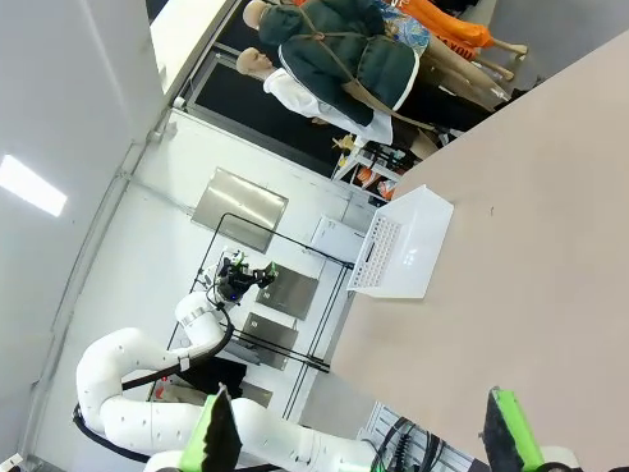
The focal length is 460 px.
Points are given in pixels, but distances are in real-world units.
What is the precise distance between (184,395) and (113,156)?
6.924 ft

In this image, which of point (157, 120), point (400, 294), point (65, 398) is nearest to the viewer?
point (400, 294)

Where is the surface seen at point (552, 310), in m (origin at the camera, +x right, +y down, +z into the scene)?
(0.266, 0.082, 0.468)

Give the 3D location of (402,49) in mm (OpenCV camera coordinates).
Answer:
(408, -904, 2091)

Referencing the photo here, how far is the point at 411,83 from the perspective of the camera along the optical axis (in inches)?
79.85

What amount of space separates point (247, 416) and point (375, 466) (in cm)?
30.8

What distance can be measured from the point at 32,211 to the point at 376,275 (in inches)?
92.49

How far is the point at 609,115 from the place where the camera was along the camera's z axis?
0.49m

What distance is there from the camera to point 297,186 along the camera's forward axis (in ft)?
14.67

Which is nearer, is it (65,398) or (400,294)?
(400,294)

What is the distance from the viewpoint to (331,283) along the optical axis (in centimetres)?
434.9

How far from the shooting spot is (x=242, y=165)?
4373mm

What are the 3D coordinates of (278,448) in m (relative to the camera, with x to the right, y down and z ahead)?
(-0.083, 0.448, 0.914)

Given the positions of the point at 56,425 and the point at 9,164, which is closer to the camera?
the point at 9,164

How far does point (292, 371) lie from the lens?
4.15m

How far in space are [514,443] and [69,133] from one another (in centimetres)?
300.7

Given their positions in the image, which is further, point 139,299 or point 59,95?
point 139,299

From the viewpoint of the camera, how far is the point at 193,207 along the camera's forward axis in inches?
164.40

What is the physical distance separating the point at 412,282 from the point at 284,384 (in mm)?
3556

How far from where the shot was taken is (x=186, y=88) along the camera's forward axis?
14.425ft

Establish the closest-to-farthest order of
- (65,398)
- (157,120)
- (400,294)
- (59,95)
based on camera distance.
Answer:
(400,294) < (59,95) < (65,398) < (157,120)

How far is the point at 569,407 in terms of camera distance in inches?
14.93

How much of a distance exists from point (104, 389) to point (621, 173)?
1020mm
